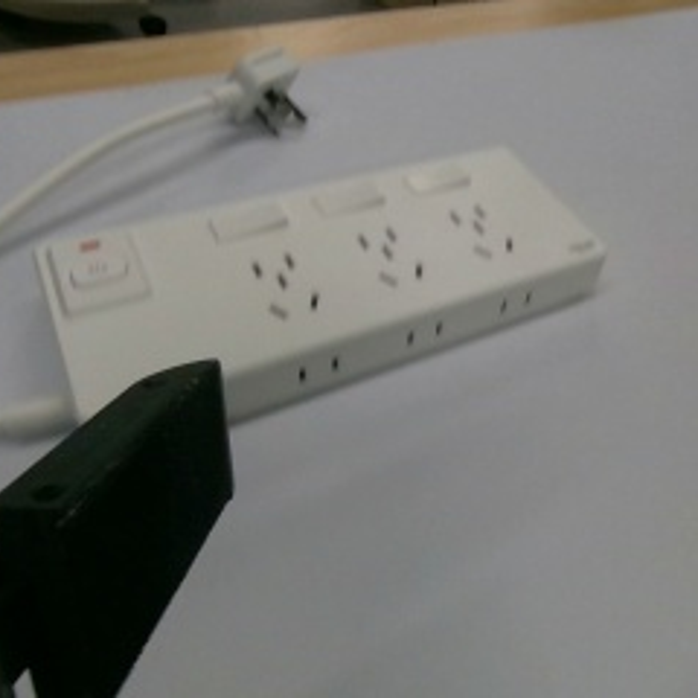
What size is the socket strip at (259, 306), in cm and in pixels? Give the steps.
Real size ≈ 21.0 cm
Opposite edges: (61, 349), (590, 235)
Apparent size = √((590 - 61)² + (349 - 235)²) = 541 px
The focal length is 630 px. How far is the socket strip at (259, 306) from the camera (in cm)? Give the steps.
Depth = focal length · real size / apparent size = 630 · 21.0 / 541 = 24.5 cm
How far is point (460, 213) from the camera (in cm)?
27.7
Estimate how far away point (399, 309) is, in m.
0.23
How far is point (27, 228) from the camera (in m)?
0.27
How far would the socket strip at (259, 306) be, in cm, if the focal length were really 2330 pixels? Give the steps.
Depth = focal length · real size / apparent size = 2330 · 21.0 / 541 = 90.4 cm
